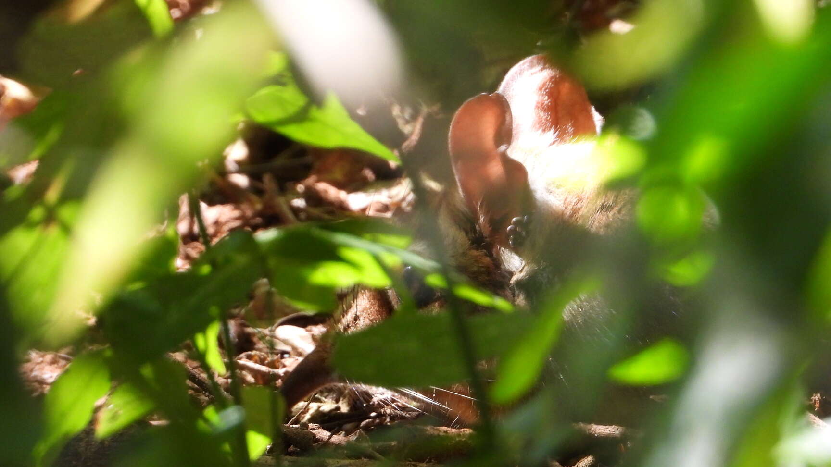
[request] How far does the spot at pixel 746,256 lie from the point of view of this shot?
[reply] 26.4 cm
[request] Quick one: depth of the blurred green leaf at pixel 157,153?
[reply] 32.9 cm
[request] Compute the depth of the thin twig at pixel 482,401 in camera coordinates.
[reply] 34.7 cm
[request] If you measured from the camera, how much farther would the spot at pixel 61,43 be than the spot at pixel 774,325?
[reply] 14.6 cm
[request] The spot at pixel 713,155 vs the small green leaflet at pixel 311,120: is the first one farther from the camera? (yes/no)
[reply] No
[request] Taking depth into account, what's the distance between the spot at pixel 713,155 and the small green leaflet at pixel 311,120?
[reply] 23.4 cm
